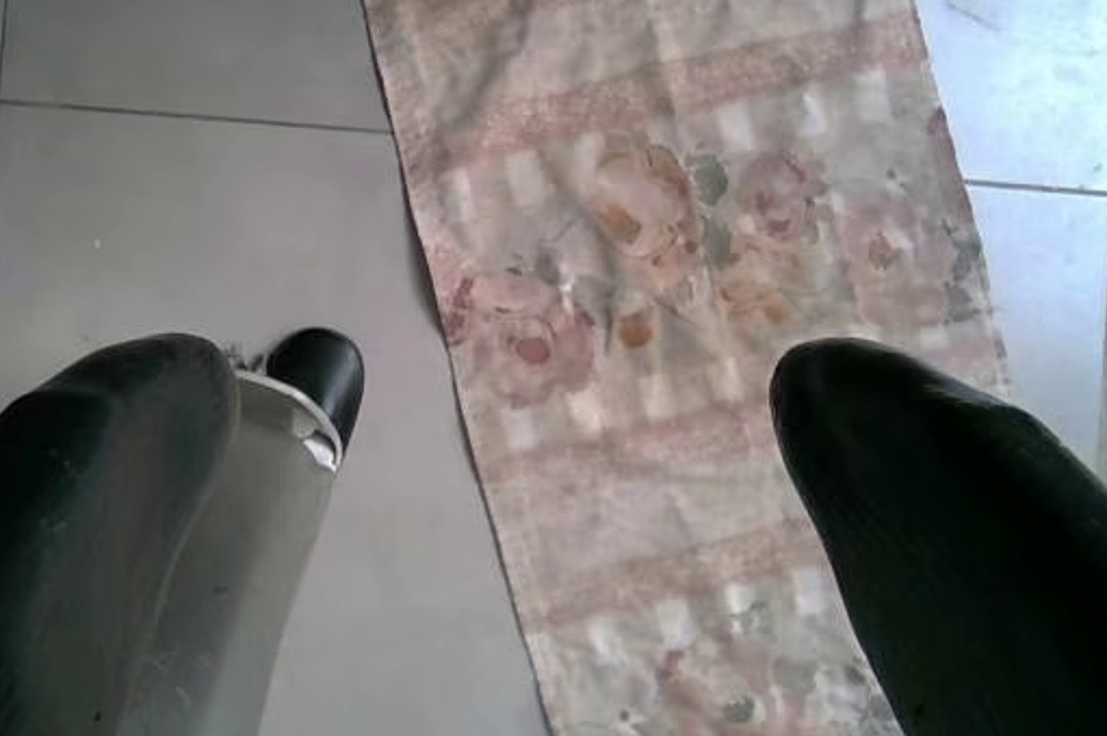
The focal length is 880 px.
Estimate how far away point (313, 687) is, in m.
0.628
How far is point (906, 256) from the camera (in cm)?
63.7
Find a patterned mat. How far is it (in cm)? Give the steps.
Position in the image: (674, 310)
Edges: (458, 394), (983, 262)
Size in pixels = sqrt((983 - 458)^2 + (394 - 262)^2) = 541 px
Actual size ≈ 39.9 cm
Distance from the camera = focal length * actual size / size in pixels = 880 * 39.9 / 541 = 64.9 cm
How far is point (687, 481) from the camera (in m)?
0.633
